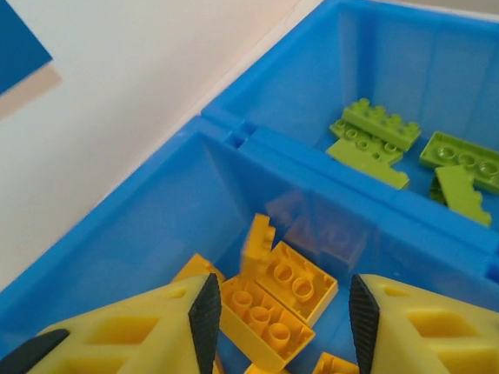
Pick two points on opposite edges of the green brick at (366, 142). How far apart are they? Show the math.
True size ≈ 6.9 cm
Endpoints: (331, 125), (400, 159)
Size in the image = √((400 − 331)² + (159 − 125)²) = 77 px
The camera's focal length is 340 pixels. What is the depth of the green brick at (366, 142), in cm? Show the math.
Depth = focal length × true size / size in the image = 340 × 6.9 / 77 = 30.5 cm
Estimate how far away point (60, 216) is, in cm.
29.8
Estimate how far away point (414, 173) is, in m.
0.279
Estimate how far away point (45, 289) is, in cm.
15.8
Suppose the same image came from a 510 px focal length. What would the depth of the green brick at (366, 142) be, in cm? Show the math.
Depth = focal length × true size / size in the image = 510 × 6.9 / 77 = 45.7 cm
